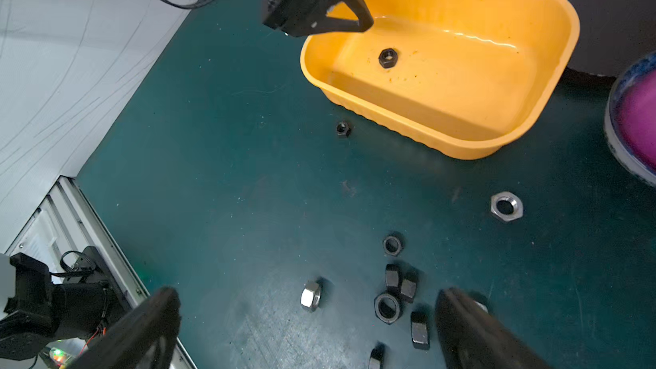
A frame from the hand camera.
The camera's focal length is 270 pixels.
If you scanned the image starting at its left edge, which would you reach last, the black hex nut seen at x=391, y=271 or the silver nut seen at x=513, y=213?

the silver nut

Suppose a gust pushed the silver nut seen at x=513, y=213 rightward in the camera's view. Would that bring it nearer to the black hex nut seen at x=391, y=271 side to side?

no

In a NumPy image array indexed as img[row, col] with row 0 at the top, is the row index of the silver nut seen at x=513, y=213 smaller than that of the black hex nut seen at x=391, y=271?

yes

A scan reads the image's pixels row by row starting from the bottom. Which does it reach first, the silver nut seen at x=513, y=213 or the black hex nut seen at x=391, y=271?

the black hex nut

